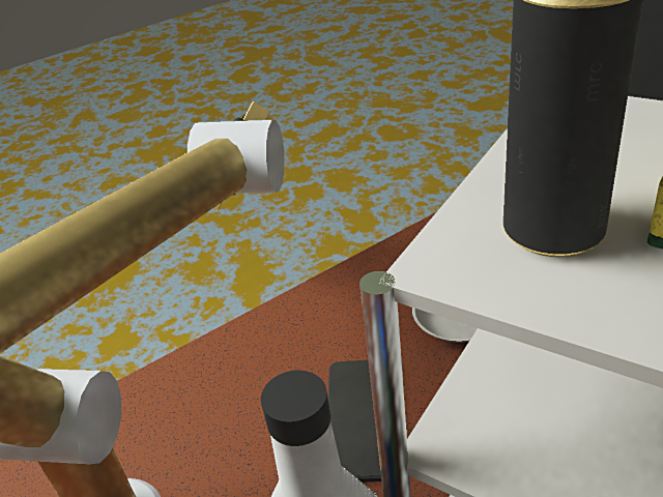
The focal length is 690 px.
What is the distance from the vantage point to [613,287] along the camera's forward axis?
0.331 meters

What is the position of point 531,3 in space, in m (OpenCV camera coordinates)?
(0.083, -0.102, 0.285)

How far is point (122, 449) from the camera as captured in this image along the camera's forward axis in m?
0.673

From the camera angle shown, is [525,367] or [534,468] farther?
[525,367]

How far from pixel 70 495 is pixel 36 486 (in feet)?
0.559

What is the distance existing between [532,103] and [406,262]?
105mm

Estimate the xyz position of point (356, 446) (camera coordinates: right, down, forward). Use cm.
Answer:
(2.3, 18.3, 63.6)

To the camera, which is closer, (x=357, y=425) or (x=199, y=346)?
(x=357, y=425)

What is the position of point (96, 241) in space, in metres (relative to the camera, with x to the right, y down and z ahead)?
(-0.150, -0.004, 0.441)

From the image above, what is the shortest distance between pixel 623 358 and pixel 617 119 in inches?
4.20

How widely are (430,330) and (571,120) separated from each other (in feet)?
1.524

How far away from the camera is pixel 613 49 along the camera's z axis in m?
0.286

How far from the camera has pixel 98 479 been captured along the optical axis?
51.2cm

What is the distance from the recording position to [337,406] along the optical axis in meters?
0.677

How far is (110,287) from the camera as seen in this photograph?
2.379 meters

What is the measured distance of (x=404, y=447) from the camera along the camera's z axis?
42.6 centimetres

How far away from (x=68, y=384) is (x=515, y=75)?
1.155ft

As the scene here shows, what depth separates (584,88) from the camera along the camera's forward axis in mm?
294

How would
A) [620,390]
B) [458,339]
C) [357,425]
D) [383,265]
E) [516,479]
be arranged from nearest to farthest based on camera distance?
[516,479], [620,390], [357,425], [458,339], [383,265]

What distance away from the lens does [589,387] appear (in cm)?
47.2

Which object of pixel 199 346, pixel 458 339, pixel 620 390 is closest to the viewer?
pixel 620 390

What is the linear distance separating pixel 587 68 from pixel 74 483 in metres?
0.439

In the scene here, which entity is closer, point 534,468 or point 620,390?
point 534,468
